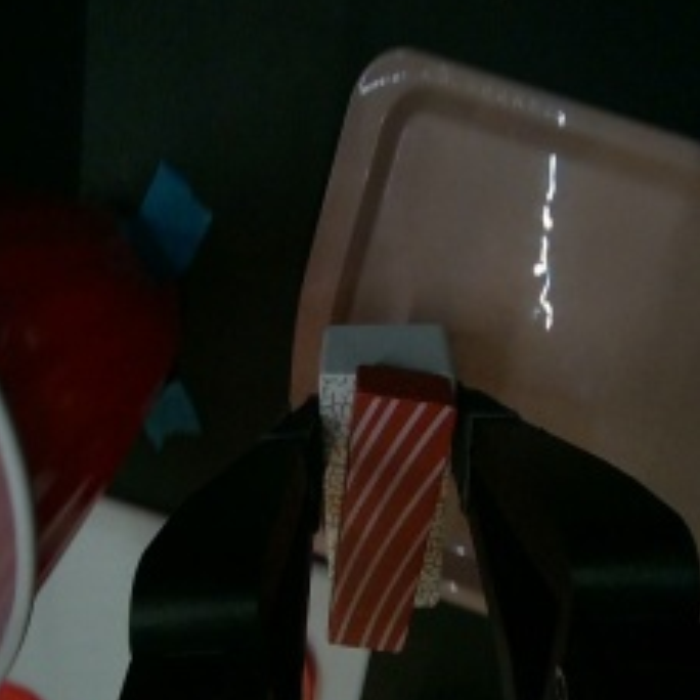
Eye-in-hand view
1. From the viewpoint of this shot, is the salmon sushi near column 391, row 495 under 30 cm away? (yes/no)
yes
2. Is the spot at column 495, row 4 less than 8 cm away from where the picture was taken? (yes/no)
no
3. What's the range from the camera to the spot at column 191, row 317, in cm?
19.3 cm
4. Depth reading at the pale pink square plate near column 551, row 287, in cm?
17.2 cm
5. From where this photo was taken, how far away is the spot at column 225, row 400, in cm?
19.9 cm
